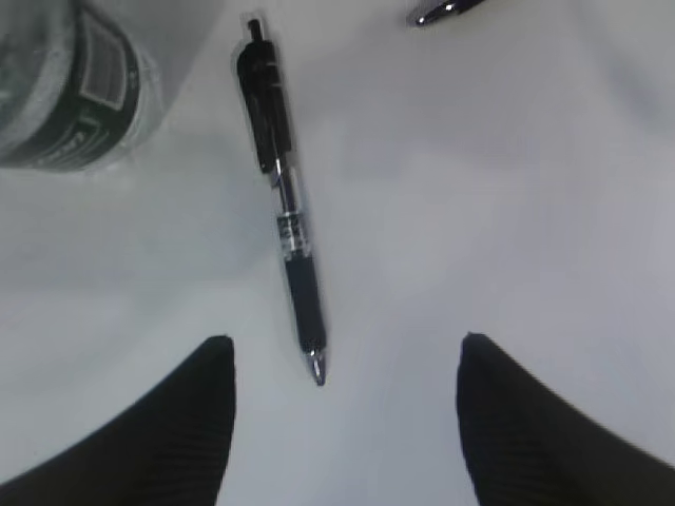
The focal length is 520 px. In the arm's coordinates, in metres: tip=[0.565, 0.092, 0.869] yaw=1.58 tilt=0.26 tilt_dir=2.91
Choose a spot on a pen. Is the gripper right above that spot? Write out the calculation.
Pen: at (258, 73)
Where the gripper would land: (329, 285)
Gap right in the picture ≈ -0.027 m
Gap up in the picture ≈ 0.084 m
Picture right, in the arm's axes = (cos(yaw), sin(yaw)) = (cos(1.58), sin(1.58)) = (-0.009, 1.000)
Picture up, in the arm's axes = (-sin(yaw), cos(yaw)) = (-1.000, -0.009)
Move = gap right × picture right + gap up × picture up = -0.027 × (-0.009, 1.000) + 0.084 × (-1.000, -0.009) = (-0.084, -0.028) m
Goal = tip + move = (0.565, 0.092) + (-0.084, -0.028) = (0.481, 0.064) m
Distance to move = √((-0.084)² + (-0.028)²) = 0.089 m
Lined up (within 0.02 m)? 0.089 ≥ 0.02, so no
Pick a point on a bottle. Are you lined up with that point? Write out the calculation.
Bottle: at (80, 97)
Where the gripper would land: (329, 285)
Gap right in the picture ≈ -0.066 m
Gap up in the picture ≈ 0.066 m
Picture right, in the arm's axes = (cos(yaw), sin(yaw)) = (cos(1.58), sin(1.58)) = (-0.009, 1.000)
Picture up, in the arm's axes = (-sin(yaw), cos(yaw)) = (-1.000, -0.009)
Move = gap right × picture right + gap up × picture up = -0.066 × (-0.009, 1.000) + 0.066 × (-1.000, -0.009) = (-0.065, -0.067) m
Goal = tip + move = (0.565, 0.092) + (-0.065, -0.067) = (0.500, 0.025) m
Distance to move = √((-0.065)² + (-0.067)²) = 0.093 m
Lined up (within 0.02 m)? 0.093 ≥ 0.02, so no
